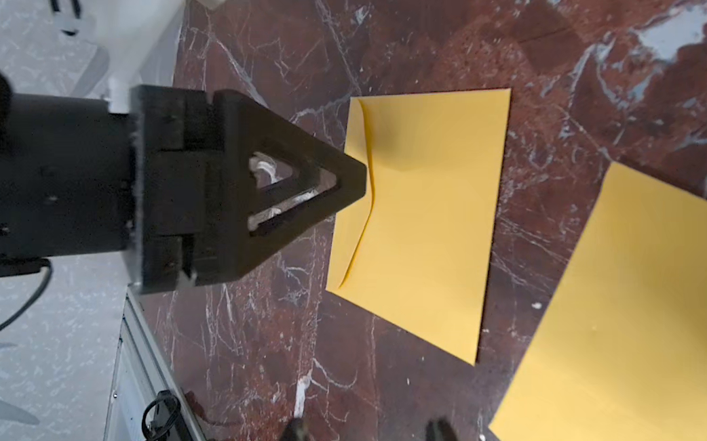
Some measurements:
The point at (131,196) vs the point at (335,340), which is nearer the lens? Tell me briefly.
=> The point at (131,196) is in front.
At what distance from the camera does the point at (699,91) appear? Tell me briefly.
=> Close to 13.6 centimetres.
How much farther from the viewer is the point at (434,324) than the point at (660,1)? Tell me briefly.
=> About 7.2 centimetres further away.
If you measured straight from the point at (335,340) to the point at (131,196) with a ruler, what would you get? Tell me briefly.
=> I get 15.0 centimetres.
At what distance from the camera does the point at (480,210) appear? Tell me briefly.
=> 19.8 centimetres, roughly.
Camera distance of the point at (261,147)? Tell me briefly.
=> Close to 17.7 centimetres.
How distant is the point at (699,91) from the point at (660,1)? Tell me briefly.
=> 3.2 centimetres
